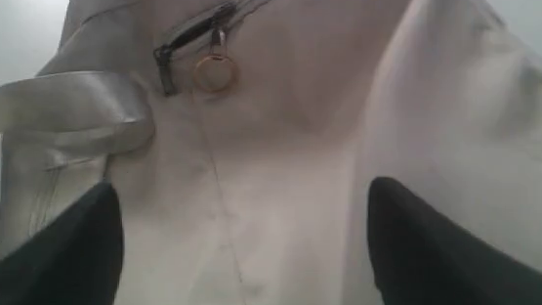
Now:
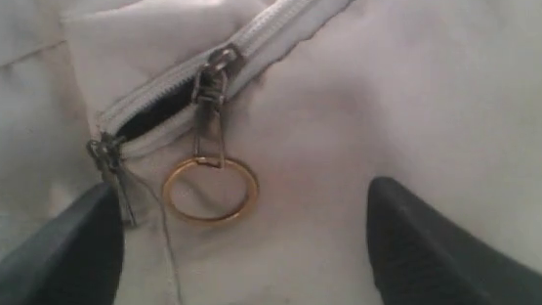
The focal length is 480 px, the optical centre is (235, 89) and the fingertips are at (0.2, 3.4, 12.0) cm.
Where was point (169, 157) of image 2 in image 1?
[196, 57]
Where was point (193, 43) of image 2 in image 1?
[212, 2]
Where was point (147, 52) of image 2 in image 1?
[191, 4]
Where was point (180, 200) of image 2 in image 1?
[200, 79]
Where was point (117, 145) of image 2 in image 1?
[170, 50]
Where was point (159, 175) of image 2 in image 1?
[190, 66]
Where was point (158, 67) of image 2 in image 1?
[195, 12]
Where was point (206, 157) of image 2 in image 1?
[216, 55]
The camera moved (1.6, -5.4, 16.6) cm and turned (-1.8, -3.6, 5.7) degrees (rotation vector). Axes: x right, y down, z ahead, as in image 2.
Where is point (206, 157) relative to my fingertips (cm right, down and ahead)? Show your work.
Same point in image 1: (216, 55)
Lens distortion: small
Without the rotation = (216, 55) rotated by (1.8, 3.6, -5.7) degrees = (242, 40)
Shift in y = 40 - 157 = -117 px
Pixels from centre = 40 - 89 = -49 px
Depth = (focal length * move down - pixels from centre * move ahead) / shift = (480 * (-5.4) - (-49) * 16.6) / (-117) = (-2592 - (-813.4)) / (-117) = -1778.6 / (-117) = 15.2 cm
Right of the camera = (x - centre x) * depth / focal length = (206 - 235) * 15.2 / 480 = -0.9 cm
Down from the camera = (y - centre y) * depth / focal length = (157 - 89) * 15.2 / 480 = 2.2 cm
Offset = (right, down, depth) - fingertips = (-0.9, 2.2, 15.2) - (0.2, 3.4, 12.0) = (-1.1, -1.2, 3.2) cm
Would closing now pinch that exact spot? no
